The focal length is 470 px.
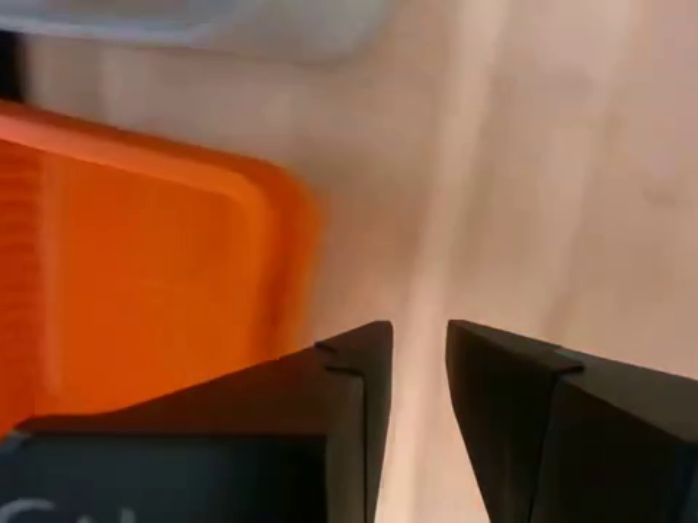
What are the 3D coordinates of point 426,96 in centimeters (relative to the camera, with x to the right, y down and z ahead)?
(2.4, -5.0, 14.3)

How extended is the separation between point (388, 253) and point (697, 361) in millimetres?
103

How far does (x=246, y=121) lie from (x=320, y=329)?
0.08 meters

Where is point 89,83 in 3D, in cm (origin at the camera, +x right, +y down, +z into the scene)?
(-9.6, -6.6, 18.1)

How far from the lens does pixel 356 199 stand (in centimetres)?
15.8

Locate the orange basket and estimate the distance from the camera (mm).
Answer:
(125, 249), 192 mm

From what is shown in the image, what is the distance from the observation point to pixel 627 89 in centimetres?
12.7

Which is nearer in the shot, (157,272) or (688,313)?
(688,313)

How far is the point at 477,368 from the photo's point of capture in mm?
84

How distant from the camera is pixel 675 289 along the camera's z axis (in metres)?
0.14

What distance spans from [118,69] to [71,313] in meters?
0.10

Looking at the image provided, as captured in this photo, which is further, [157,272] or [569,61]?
[157,272]

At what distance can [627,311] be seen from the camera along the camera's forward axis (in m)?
0.14

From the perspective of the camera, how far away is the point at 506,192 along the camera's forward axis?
143mm

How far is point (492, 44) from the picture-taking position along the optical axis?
0.14 metres

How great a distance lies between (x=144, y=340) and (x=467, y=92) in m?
0.16

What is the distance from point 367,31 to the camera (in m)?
0.14
